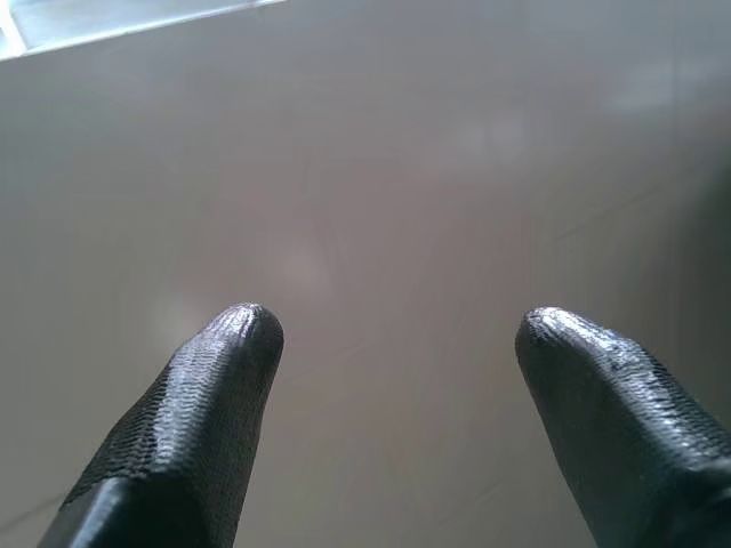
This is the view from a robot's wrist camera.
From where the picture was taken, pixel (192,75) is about 279 mm away.
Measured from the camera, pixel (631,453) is 64 mm away.
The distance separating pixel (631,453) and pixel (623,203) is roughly 487 mm.
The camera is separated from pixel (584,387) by 77 mm.
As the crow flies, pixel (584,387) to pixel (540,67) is 381 mm.
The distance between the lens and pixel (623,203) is 482 mm.
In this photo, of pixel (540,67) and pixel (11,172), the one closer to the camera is pixel (11,172).
